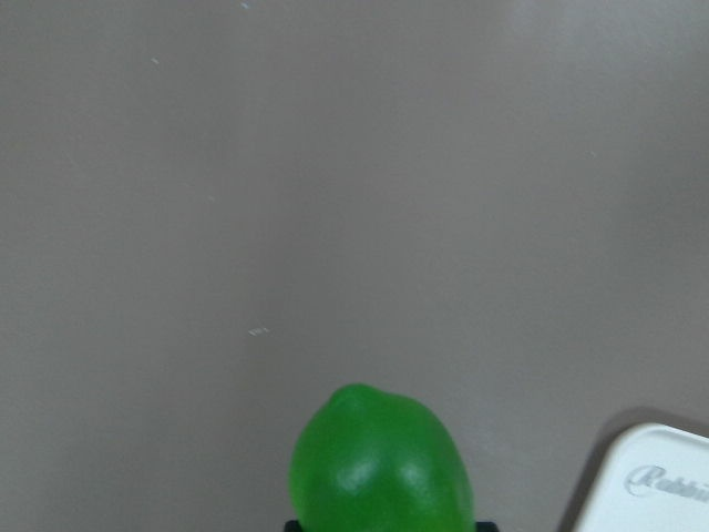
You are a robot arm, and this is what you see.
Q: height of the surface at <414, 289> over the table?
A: 0.0 inches
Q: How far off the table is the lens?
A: 13.8 inches
